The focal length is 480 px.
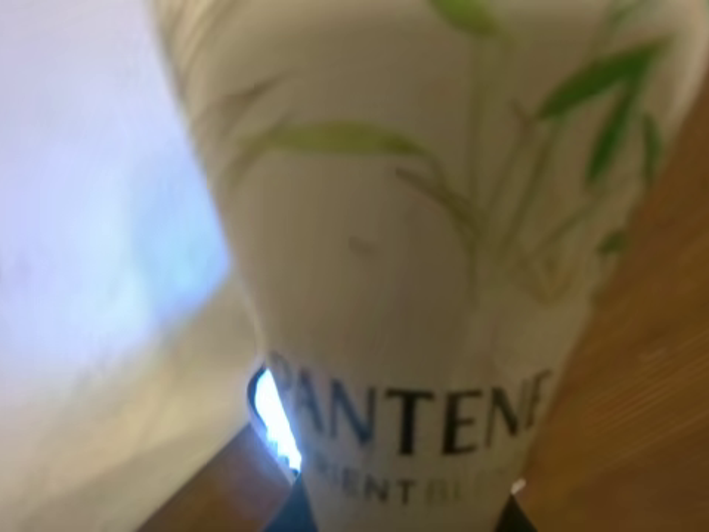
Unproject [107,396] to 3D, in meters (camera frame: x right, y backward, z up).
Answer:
(-0.161, -0.325, -0.085)

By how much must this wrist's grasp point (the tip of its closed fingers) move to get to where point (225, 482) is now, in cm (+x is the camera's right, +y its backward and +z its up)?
(-12.2, -34.4, -15.9)

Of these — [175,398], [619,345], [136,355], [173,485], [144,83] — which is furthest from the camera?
[173,485]

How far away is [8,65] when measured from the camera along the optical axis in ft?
0.493

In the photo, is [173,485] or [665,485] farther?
[173,485]

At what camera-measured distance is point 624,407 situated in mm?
206

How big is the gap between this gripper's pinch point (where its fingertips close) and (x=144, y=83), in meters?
0.144

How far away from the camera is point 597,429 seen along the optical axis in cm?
21.4

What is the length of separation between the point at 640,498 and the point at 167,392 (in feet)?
0.980

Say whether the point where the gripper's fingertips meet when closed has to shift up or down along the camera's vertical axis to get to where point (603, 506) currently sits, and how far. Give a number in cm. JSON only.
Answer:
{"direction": "down", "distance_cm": 7.4}

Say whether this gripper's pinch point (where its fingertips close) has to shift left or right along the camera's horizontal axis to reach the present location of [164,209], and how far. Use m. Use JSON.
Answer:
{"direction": "left", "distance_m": 0.089}

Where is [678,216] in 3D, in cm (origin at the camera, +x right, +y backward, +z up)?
(14.4, -20.0, 2.2)

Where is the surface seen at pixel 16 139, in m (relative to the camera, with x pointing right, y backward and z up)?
(-0.113, -0.169, 0.043)

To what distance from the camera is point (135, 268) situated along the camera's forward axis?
0.238 metres

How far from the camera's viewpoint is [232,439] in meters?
0.441

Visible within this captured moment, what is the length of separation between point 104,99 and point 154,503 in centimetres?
49.8

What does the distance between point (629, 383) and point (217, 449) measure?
372mm

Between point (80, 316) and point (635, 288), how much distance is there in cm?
27.2

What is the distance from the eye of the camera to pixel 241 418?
1.411ft

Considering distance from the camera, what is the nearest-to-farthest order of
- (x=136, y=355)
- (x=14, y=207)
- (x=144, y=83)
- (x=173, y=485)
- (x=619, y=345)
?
(x=144, y=83) < (x=14, y=207) < (x=619, y=345) < (x=136, y=355) < (x=173, y=485)

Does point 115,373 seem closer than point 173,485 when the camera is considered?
Yes

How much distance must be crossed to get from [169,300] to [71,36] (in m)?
0.148

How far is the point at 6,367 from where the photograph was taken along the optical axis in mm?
265

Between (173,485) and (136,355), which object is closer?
(136,355)

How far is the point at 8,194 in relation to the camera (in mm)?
184

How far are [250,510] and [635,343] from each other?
335mm

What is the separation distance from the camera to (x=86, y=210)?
202mm
